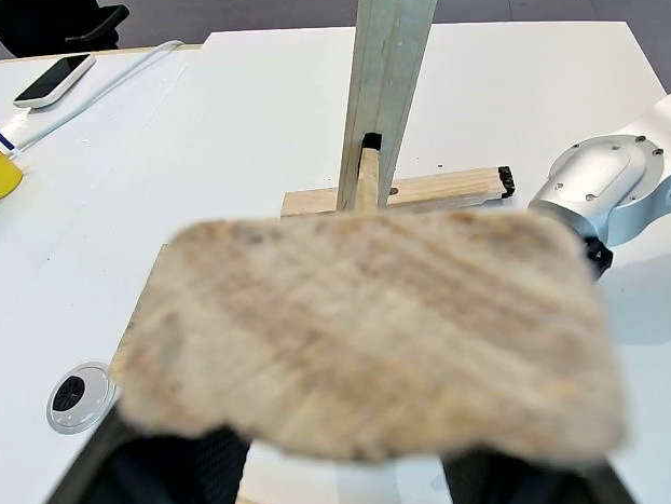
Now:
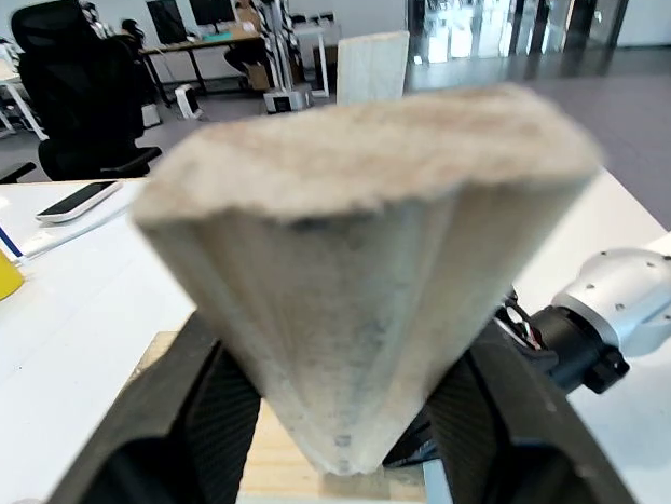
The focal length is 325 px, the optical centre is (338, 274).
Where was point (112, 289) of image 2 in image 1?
[115, 182]
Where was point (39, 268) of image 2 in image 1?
[34, 159]
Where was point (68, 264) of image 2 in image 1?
[62, 156]
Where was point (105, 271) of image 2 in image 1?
[102, 162]
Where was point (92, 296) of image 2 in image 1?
[96, 188]
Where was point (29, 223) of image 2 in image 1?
[9, 111]
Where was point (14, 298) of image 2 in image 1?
[19, 192]
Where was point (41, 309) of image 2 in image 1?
[49, 202]
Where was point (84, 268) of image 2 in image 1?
[80, 159]
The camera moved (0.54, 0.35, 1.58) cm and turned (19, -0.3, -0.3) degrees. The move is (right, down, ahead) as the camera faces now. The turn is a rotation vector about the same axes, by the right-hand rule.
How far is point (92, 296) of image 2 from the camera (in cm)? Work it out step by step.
Match in image 1: (96, 188)
Lens distortion: small
With the camera's turn undone = (96, 188) rotated by (-19, 0.3, 0.3) degrees = (106, 297)
Shift in x = 106 - 92 = 14 px
Pixels from centre = 106 - 338 = -232 px
Depth = (focal length * move right - pixels from centre * move ahead) / shift = (325 * 0.54 - (-232) * 1.58) / 14 = (175.5 - (-366.56)) / 14 = 542.06 / 14 = 38.7 cm
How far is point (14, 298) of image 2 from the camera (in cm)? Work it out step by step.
Match in image 1: (19, 192)
Lens distortion: small
With the camera's turn undone = (19, 192) rotated by (-19, 0.3, 0.3) degrees = (31, 300)
Shift in x = 31 - 14 = 17 px
Pixels from centre = 31 - 338 = -307 px
Depth = (focal length * move right - pixels from centre * move ahead) / shift = (325 * 0.54 - (-307) * 1.58) / 17 = (175.5 - (-485.06)) / 17 = 660.56 / 17 = 38.9 cm
